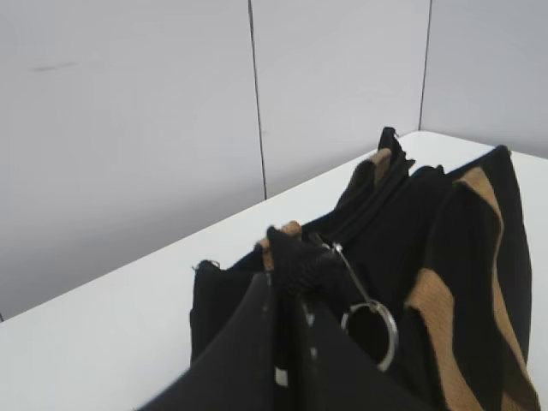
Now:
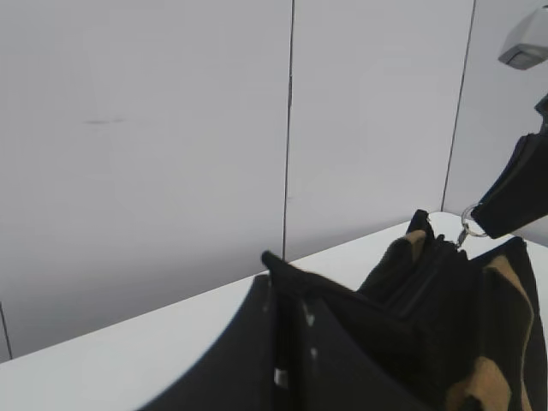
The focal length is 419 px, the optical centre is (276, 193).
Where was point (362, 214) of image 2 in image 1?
[340, 140]
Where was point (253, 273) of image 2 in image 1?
[238, 212]
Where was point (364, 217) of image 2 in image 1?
[342, 144]
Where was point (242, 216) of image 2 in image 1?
[217, 155]
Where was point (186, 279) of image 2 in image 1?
[168, 225]
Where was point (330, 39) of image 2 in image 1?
out of view
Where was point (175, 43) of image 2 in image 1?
out of view
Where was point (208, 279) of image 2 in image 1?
[191, 222]
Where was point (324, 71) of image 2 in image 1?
out of view
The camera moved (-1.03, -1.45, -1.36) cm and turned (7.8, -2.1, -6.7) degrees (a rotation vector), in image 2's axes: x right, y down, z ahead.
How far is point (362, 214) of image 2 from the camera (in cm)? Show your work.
Match in image 1: (340, 140)
Lens distortion: small
Corrected for the turn = (340, 140) rotated by (-7.8, 2.1, 6.7) degrees = (358, 206)
Disparity in y = 206 - 214 = -8 px, too small to triangulate
Estimated depth ~ 77.1 cm
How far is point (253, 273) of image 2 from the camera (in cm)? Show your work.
Match in image 1: (238, 212)
Lens distortion: small
Corrected for the turn = (238, 212) rotated by (-7.8, 2.1, 6.7) degrees = (248, 266)
Disparity in y = 266 - 273 = -7 px, too small to triangulate
Estimated depth ~ 66.6 cm
